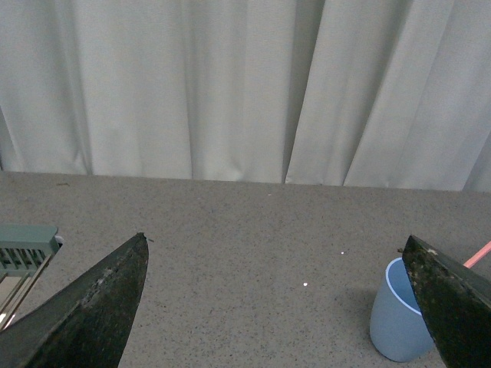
[INFO] side offset the cup seen at [395, 323]: Right: 14 cm.
[INFO] the cup seen at [395, 323] observed depth: 31 cm.
